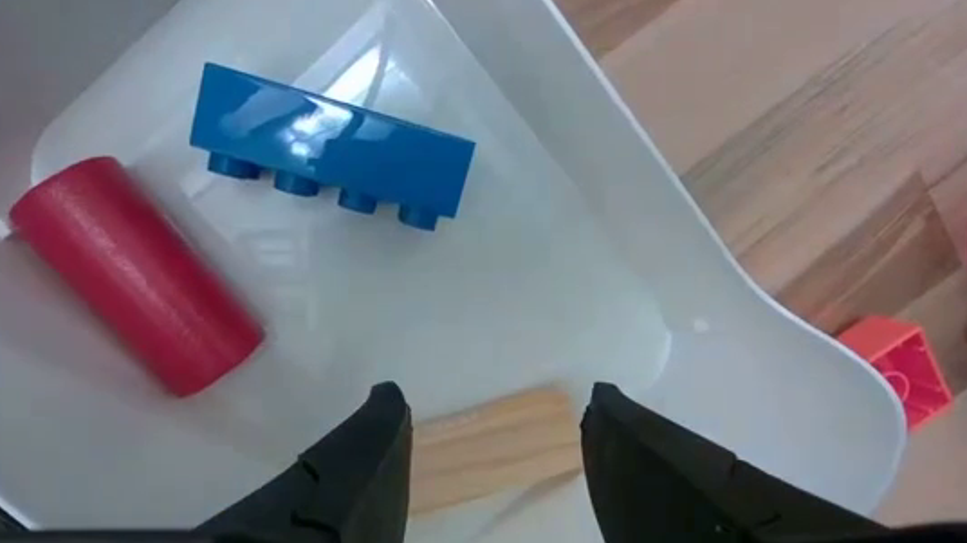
If a robot asked for the item further left, in the camera's view, chose wrongly, which did it take, the red block at (87, 220) or the blue block at (273, 127)?

the blue block

After a horizontal flip of the image, would the blue block at (273, 127) sit on the right side of the red block at (87, 220)?

no

